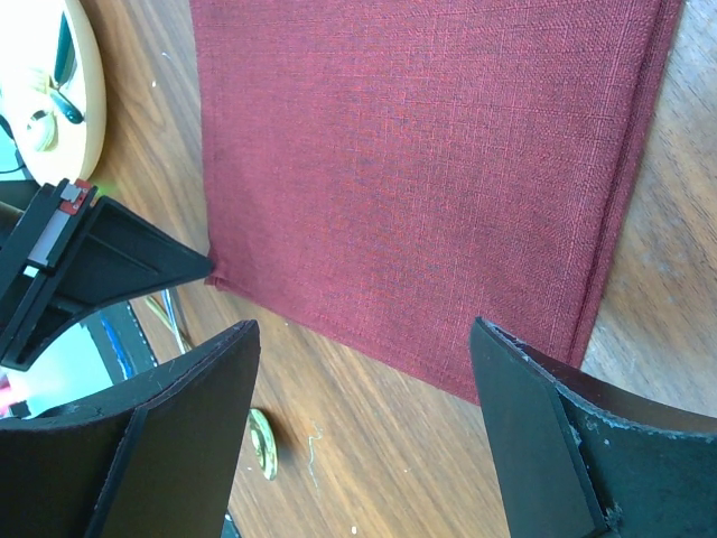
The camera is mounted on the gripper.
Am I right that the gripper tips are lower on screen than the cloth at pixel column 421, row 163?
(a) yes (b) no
a
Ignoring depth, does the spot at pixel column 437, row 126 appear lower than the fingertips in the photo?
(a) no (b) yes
a
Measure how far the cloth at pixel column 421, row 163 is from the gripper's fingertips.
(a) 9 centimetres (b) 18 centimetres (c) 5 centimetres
a
